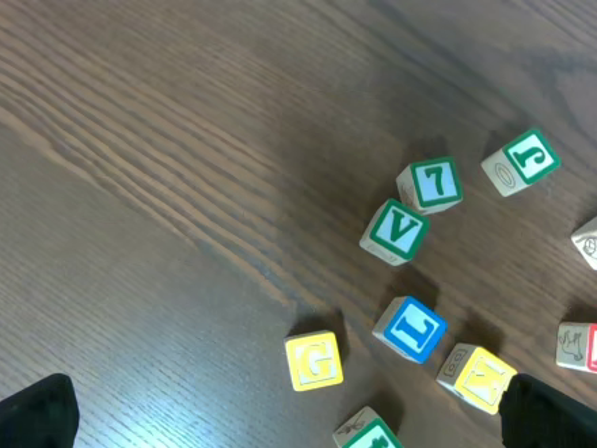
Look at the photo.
How far should I advance the hand so its fingertips are level with the yellow cube seen at <311, 348>? Around 14 cm to go.
Is the yellow cube seen at <311, 348> sitting left or right of the fingertips? Easy: right.
